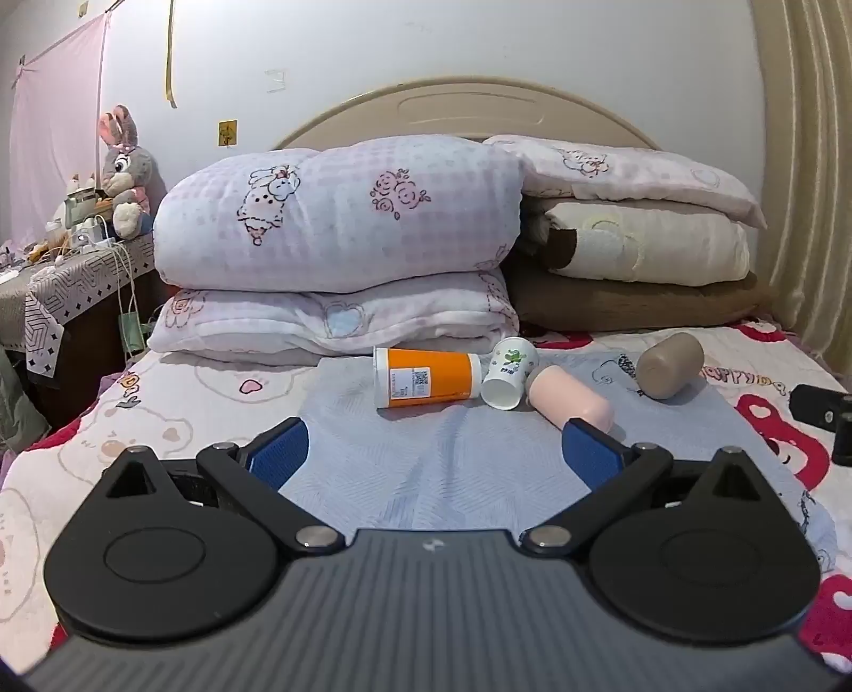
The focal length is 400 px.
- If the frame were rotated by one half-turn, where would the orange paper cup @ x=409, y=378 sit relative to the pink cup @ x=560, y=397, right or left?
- right
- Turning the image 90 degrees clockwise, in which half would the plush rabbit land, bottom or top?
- top
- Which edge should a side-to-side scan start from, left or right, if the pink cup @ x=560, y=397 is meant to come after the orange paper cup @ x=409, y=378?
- left
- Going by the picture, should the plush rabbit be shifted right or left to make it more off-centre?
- left
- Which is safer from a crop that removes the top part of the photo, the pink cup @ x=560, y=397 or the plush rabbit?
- the pink cup
